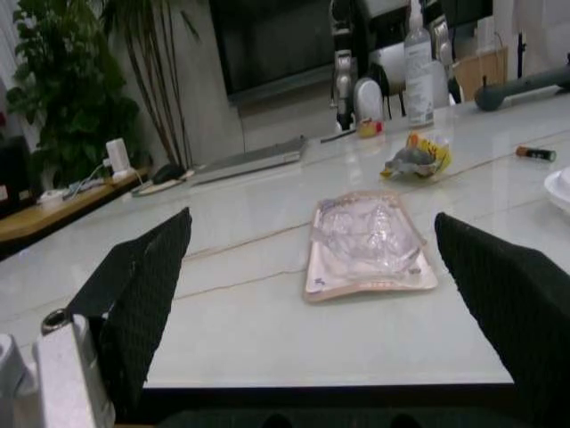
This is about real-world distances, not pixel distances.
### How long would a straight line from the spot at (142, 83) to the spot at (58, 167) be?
2.9 feet

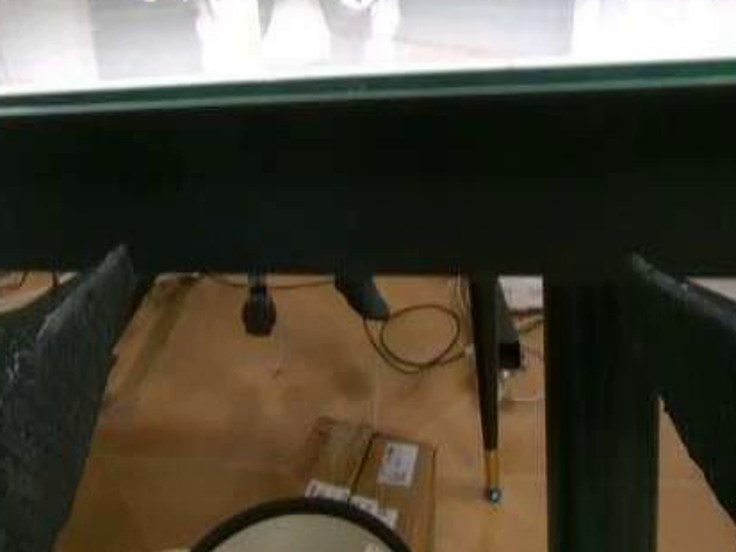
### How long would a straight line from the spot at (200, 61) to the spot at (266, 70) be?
0.1 feet

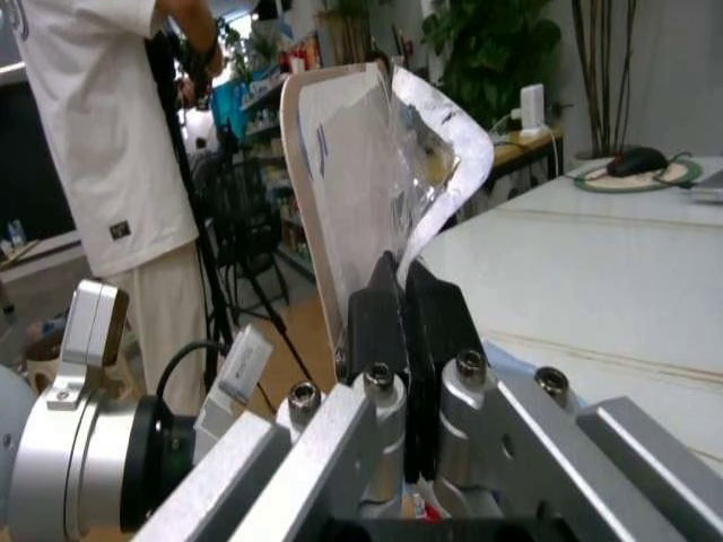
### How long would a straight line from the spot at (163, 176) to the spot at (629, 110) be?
8.4 feet

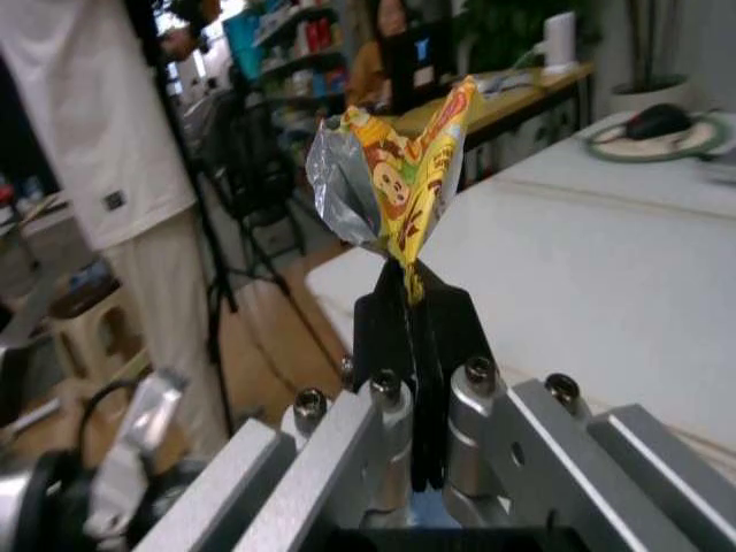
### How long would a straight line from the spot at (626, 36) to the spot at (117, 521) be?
9.5 feet

